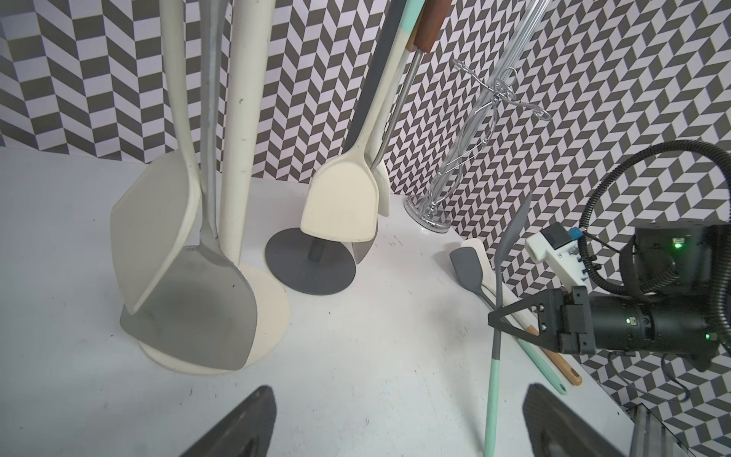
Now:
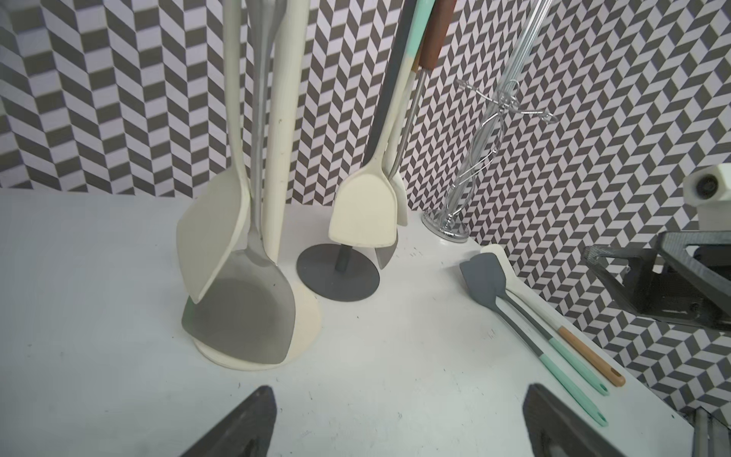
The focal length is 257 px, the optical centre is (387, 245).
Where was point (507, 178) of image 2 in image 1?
[494, 170]
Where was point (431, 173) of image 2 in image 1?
[417, 156]
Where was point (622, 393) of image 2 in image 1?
[578, 391]
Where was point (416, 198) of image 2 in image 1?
[400, 181]
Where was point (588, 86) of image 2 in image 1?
[584, 84]
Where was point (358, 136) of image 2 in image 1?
[341, 109]
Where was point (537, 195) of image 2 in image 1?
[521, 192]
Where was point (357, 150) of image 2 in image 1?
[340, 125]
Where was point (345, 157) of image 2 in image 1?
[326, 130]
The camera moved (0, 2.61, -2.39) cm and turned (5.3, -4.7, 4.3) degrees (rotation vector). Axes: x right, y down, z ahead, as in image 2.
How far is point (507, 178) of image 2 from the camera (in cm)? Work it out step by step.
Match in image 1: (494, 170)
Lens distortion: small
Without the rotation = (494, 170) rotated by (-5.3, 4.7, -4.3) degrees = (511, 184)
Disparity in y = 184 − 178 = 6 px, too small to triangulate
Depth ≈ 76.0 cm
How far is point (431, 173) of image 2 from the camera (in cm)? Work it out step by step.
Match in image 1: (417, 156)
Lens distortion: small
Without the rotation = (417, 156) rotated by (-5.3, 4.7, -4.3) degrees = (432, 178)
Disparity in y = 178 − 173 = 5 px, too small to triangulate
Depth ≈ 76.5 cm
